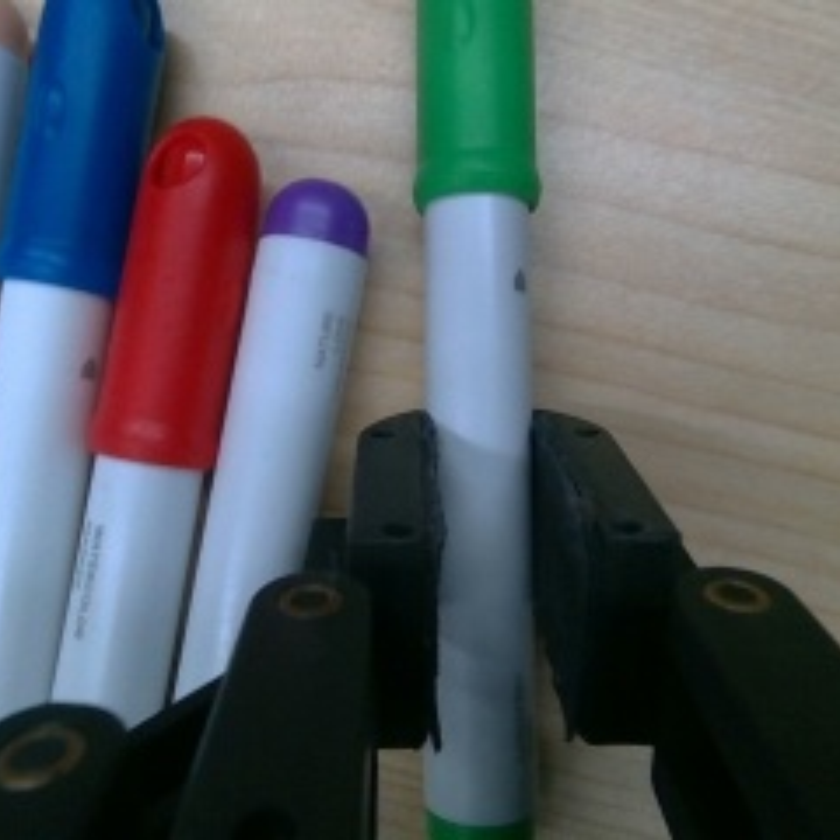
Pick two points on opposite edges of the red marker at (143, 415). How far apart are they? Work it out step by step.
Real size ~ 1.6 cm
Edges: (99, 407), (219, 431)
Size in the image = sqrt((219 - 99)**2 + (431 - 407)**2) = 122 px
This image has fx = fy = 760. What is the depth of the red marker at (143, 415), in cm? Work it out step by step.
Distance from the camera = focal length * real size / size in the image = 760 * 1.6 / 122 = 10.0 cm
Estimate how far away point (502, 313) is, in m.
0.09
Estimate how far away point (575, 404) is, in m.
0.11
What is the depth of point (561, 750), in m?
0.11
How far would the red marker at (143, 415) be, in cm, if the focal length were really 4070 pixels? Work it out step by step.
Distance from the camera = focal length * real size / size in the image = 4070 * 1.6 / 122 = 53.4 cm
